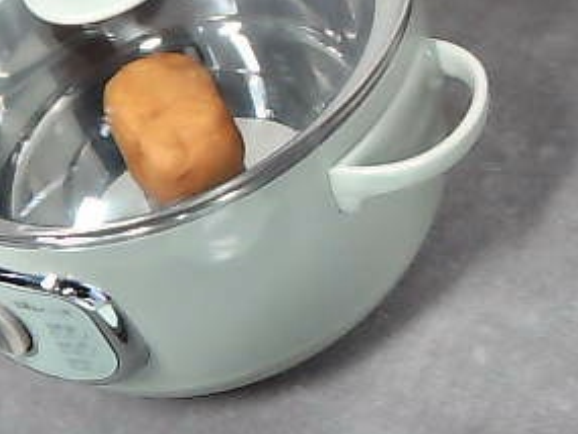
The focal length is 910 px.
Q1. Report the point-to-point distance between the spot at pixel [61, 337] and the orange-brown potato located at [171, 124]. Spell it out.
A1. eleven centimetres

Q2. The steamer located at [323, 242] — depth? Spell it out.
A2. thirty-five centimetres

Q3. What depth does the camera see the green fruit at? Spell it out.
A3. green fruit not found

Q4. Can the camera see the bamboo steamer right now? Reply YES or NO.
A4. NO

